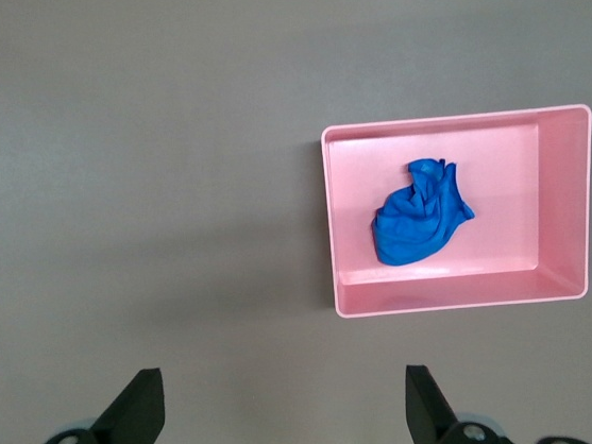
In this picture, how far from the camera is the bin near (x=564, y=207)? ~20.7in
In this picture, how far from the camera is point (x=191, y=175)? ~23.8in
In this picture, how far from the camera is the wad near (x=420, y=215)? ~22.5in
In this picture, how far from the camera is point (x=568, y=23)? ~21.2in
